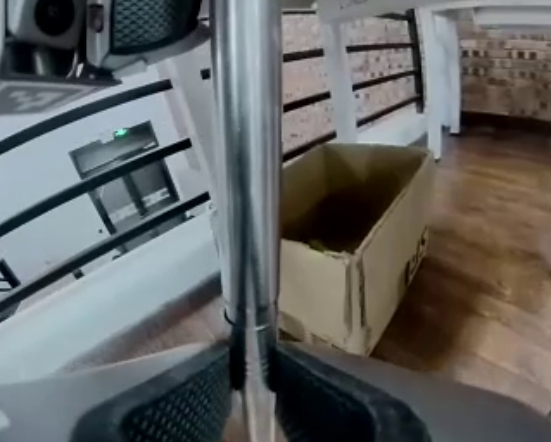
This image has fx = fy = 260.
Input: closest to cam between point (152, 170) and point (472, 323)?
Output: Point (472, 323)
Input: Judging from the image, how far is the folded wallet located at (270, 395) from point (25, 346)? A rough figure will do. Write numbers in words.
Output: Not in frame
